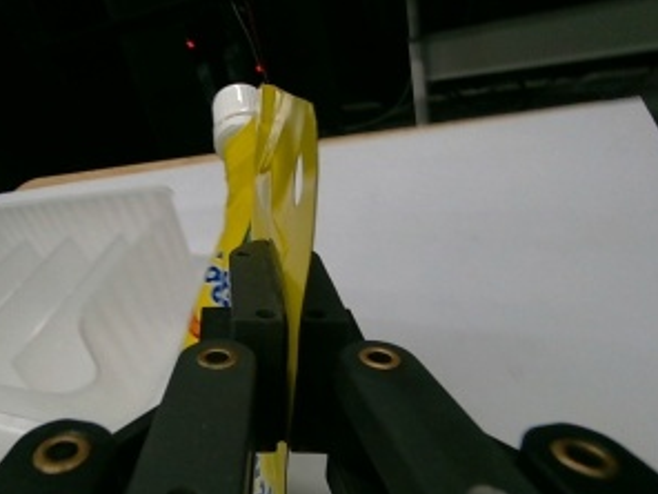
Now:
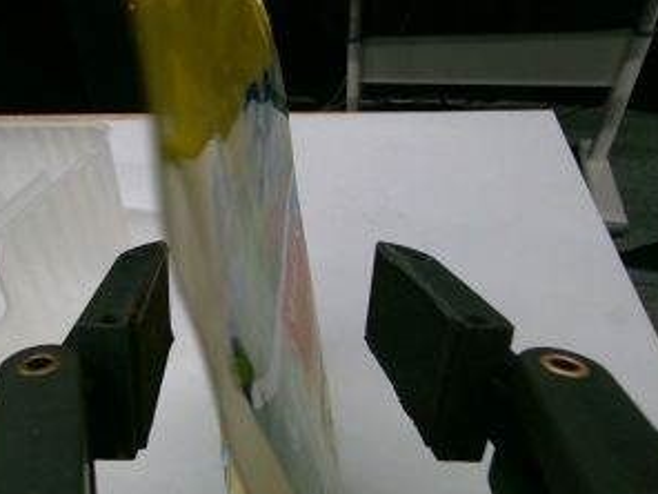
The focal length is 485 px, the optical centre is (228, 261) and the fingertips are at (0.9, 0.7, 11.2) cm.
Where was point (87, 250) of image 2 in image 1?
[163, 305]
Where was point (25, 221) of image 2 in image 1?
[107, 284]
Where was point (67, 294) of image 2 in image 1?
[149, 351]
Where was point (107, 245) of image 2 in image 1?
[180, 297]
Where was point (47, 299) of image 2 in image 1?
[131, 358]
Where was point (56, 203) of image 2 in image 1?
[132, 265]
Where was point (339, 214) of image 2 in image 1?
[407, 241]
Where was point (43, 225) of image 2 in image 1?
[122, 287]
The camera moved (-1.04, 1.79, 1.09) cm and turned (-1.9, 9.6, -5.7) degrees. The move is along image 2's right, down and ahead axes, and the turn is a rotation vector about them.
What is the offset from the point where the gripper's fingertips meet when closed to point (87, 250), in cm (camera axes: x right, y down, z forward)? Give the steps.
Match in image 1: (163, 305)
Lens distortion: small
With the camera's turn undone = (163, 305) rotated by (1.9, -9.6, 5.7) degrees = (74, 279)
Shift in y = 279 − 250 = 29 px
Pixels from centre = 279 − 261 = 18 px
Depth = (focal length × move down − pixels from centre × move ahead) / shift = (485 × 1.79 − 18 × 1.09) / 29 = (868.15 − 19.62) / 29 = 848.53 / 29 = 29.3 cm
Right of the camera = (x − centre x) × depth / focal length = (87 − 228) × 29.3 / 485 = -8.5 cm
Down from the camera = (y − centre y) × depth / focal length = (250 − 261) × 29.3 / 485 = -0.7 cm
Offset = (right, down, depth) − fingertips = (-8.5, -0.7, 29.3) − (0.9, 0.7, 11.2) = (-9.4, -1.4, 18.1) cm
Would closing now pinch that exact spot? no
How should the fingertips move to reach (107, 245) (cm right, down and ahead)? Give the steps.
Match in image 1: (180, 297)
Lens distortion: small
With the camera's turn undone = (180, 297) rotated by (1.9, -9.6, 5.7) degrees = (93, 273)
Shift in y = 273 − 245 = 28 px
Pixels from centre = 273 − 261 = 12 px
Depth = (focal length × move down − pixels from centre × move ahead) / shift = (485 × 1.79 − 12 × 1.09) / 28 = (868.15 − 13.08) / 28 = 855.07 / 28 = 30.5 cm
Right of the camera = (x − centre x) × depth / focal length = (107 − 228) × 30.5 / 485 = -7.6 cm
Down from the camera = (y − centre y) × depth / focal length = (245 − 261) × 30.5 / 485 = -1.0 cm
Offset = (right, down, depth) − fingertips = (-7.6, -1.0, 30.5) − (0.9, 0.7, 11.2) = (-8.5, -1.7, 19.3) cm
Would closing now pinch that exact spot? no
